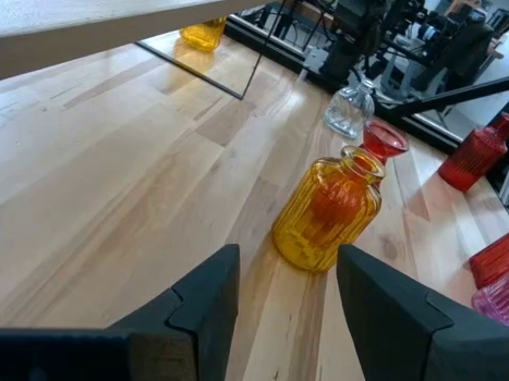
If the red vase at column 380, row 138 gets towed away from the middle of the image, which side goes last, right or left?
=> left
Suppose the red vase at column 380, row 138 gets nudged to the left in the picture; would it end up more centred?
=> yes
